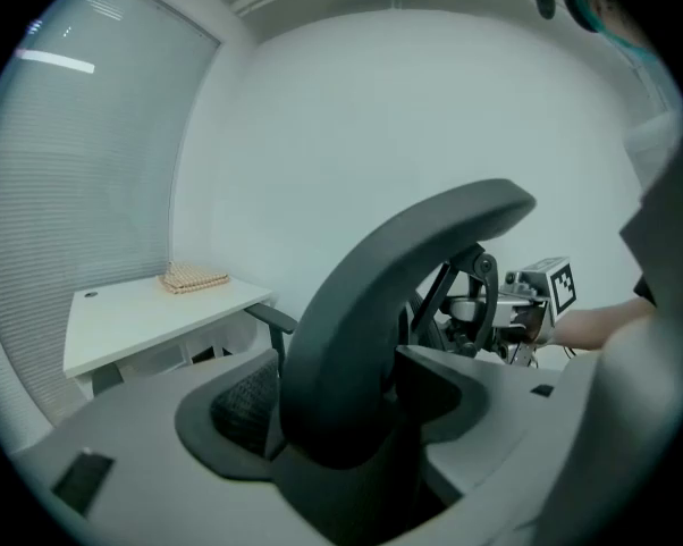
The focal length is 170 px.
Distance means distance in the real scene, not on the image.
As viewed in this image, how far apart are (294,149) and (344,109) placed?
0.297m

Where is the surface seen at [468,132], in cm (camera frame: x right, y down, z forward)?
(50.4, -54.1, 45.9)

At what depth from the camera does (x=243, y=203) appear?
809 mm

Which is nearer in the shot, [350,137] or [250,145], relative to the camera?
[350,137]

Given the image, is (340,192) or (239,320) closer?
(340,192)

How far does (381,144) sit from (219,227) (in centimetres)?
100.1

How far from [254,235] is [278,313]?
1.443ft

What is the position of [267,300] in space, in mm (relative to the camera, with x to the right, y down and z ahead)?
(-351, 132, 768)

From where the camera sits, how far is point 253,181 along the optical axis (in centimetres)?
76.9

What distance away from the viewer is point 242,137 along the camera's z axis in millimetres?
751

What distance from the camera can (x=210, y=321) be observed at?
48.0 centimetres

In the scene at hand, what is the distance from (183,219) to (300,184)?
0.773 m

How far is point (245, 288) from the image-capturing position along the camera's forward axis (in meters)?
0.748

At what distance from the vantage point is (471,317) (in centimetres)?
18.0

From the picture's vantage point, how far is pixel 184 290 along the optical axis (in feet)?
1.838

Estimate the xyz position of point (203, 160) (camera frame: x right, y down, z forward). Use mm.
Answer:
(-864, -699, 760)

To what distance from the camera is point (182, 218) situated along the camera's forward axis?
2.496ft

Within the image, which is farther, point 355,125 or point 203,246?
point 203,246

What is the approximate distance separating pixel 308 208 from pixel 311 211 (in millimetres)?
23

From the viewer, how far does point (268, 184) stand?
745 millimetres

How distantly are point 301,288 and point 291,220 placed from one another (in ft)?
1.043
